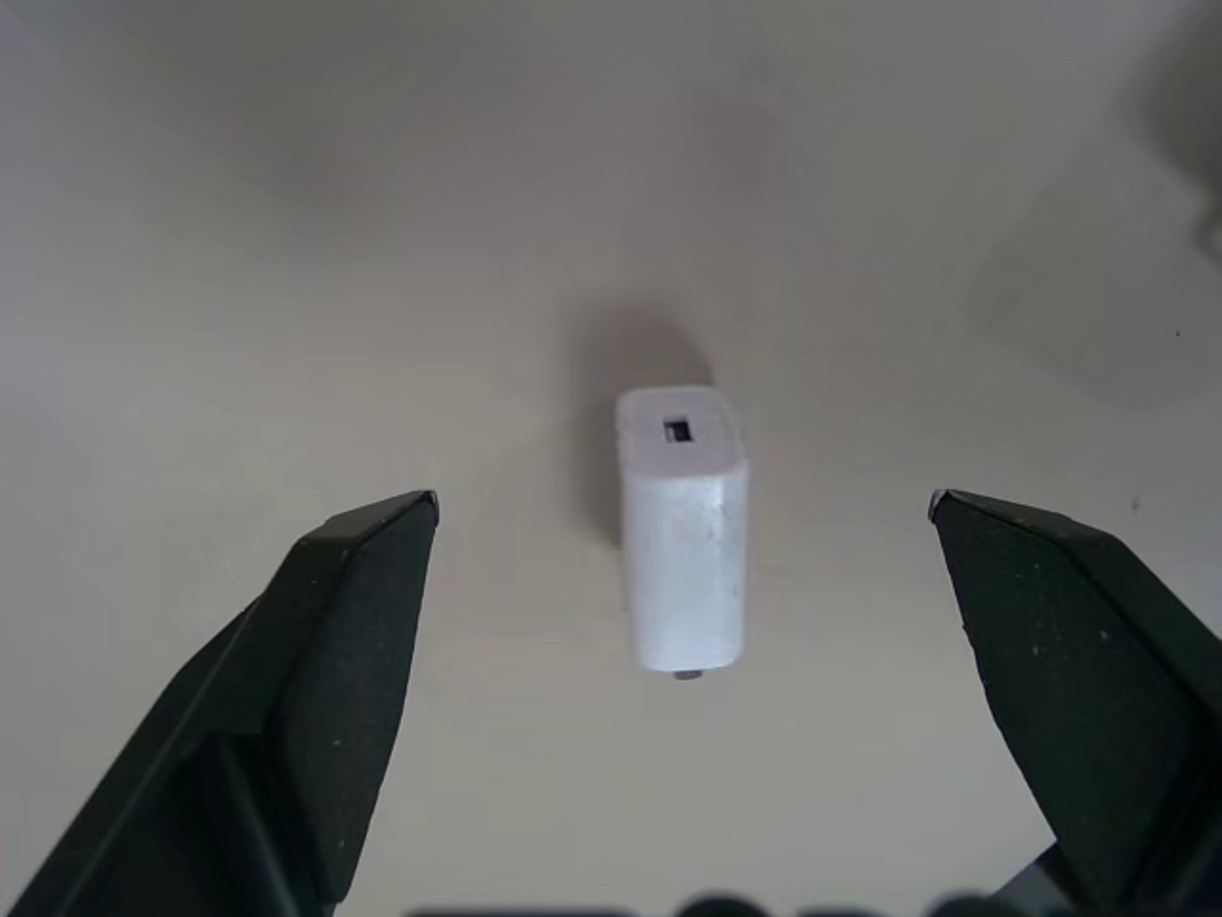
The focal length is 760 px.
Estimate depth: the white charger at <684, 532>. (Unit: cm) Somewhere near 12.9 cm.
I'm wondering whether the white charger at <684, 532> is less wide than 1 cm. No.
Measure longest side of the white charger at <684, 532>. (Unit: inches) 2.1 in or so.
